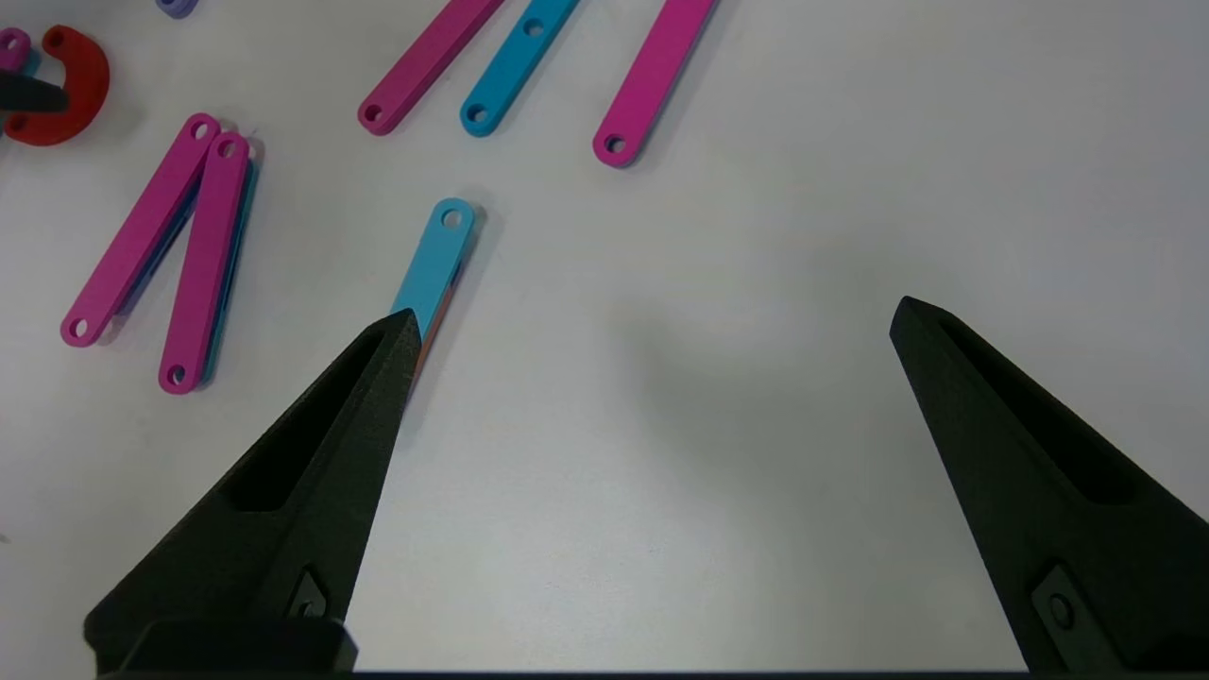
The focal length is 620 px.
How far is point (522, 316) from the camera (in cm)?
27.6
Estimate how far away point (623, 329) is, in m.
0.268
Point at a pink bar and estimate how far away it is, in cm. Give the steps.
Location: (631, 116)
Edges: (630, 67), (673, 88)
Size in the image = √((673 - 630)² + (88 - 67)²) = 48 px
Physical size ≈ 2.2 cm
Depth = focal length × physical size / size in the image = 620 × 2.2 / 48 = 28.4 cm
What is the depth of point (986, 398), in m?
0.090
